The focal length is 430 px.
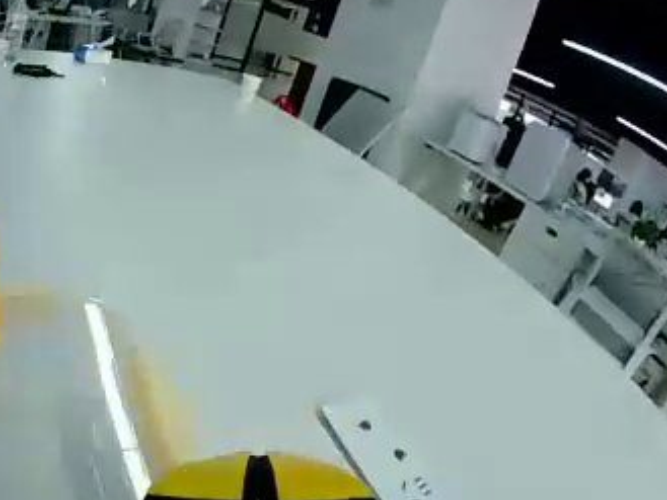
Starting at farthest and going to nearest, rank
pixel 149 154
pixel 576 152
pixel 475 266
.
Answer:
pixel 576 152
pixel 475 266
pixel 149 154

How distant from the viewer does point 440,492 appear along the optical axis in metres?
0.268

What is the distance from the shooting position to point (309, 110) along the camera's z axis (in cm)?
344.9

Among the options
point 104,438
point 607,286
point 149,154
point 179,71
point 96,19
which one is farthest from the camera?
point 96,19

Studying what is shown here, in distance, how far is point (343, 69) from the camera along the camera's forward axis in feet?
10.465

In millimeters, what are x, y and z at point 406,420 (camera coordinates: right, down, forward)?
(63, 136, 325)

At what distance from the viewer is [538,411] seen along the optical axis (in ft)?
1.342

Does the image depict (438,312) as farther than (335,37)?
No

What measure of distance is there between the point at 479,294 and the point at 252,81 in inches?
44.04

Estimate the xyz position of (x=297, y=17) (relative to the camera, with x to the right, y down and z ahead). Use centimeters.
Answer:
(-43.0, -360.9, 592.4)

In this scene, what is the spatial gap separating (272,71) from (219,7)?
4.454 ft

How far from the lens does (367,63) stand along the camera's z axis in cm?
300.1

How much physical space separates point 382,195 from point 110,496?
78.9 centimetres

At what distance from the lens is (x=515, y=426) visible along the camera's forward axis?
0.373 meters

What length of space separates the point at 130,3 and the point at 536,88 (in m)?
6.182

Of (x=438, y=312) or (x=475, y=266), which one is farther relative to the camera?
(x=475, y=266)

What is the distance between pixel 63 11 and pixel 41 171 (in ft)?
19.382

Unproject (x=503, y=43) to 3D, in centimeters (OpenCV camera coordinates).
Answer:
(141.2, -162.4, 294.2)

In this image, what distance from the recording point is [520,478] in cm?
30.8

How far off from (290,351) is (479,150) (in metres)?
2.445

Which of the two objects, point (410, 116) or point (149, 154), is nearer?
point (149, 154)

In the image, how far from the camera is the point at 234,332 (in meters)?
0.336

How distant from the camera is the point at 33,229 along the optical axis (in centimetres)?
33.6
